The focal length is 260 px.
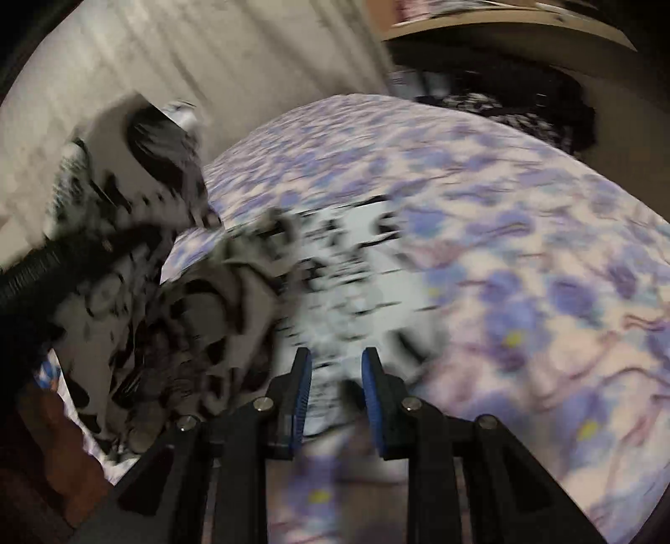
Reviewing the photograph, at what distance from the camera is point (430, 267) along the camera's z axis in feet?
0.685

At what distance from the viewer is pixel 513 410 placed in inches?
4.37

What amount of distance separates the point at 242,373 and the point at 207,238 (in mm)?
319

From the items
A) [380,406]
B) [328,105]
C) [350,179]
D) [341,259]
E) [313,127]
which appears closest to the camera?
[380,406]

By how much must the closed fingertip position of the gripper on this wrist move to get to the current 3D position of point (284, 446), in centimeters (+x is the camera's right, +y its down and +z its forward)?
(-1.7, 1.2, -6.3)

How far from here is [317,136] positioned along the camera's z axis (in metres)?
0.577

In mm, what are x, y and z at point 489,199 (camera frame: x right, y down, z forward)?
(170, -96, 235)

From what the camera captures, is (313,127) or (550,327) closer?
(550,327)

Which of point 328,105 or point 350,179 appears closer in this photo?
point 350,179

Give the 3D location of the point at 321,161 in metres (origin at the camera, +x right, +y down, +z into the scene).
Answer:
(-0.027, -0.246, 0.463)

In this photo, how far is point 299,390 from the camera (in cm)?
9.2

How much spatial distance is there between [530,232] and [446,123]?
1.041 feet

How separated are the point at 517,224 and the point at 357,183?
23.7cm

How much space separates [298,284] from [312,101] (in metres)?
1.250

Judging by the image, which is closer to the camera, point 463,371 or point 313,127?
point 463,371

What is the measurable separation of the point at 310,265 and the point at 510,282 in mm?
188

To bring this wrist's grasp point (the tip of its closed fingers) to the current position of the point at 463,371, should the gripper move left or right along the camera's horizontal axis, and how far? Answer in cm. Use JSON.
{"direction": "right", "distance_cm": 8.0}

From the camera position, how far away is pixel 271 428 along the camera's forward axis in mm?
72

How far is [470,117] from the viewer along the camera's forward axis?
0.359m

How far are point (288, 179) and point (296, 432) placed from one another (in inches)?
18.75

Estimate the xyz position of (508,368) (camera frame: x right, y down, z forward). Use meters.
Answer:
(0.108, 0.051, 0.127)

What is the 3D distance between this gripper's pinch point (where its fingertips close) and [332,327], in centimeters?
7.6

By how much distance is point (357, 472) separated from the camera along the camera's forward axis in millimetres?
128

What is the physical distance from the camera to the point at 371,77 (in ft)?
3.038

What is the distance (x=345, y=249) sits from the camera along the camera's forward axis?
261 millimetres

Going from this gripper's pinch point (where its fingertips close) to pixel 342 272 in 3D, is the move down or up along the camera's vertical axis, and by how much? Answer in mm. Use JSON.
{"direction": "up", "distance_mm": 50}

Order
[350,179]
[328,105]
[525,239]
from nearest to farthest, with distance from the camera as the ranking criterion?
[525,239] < [350,179] < [328,105]
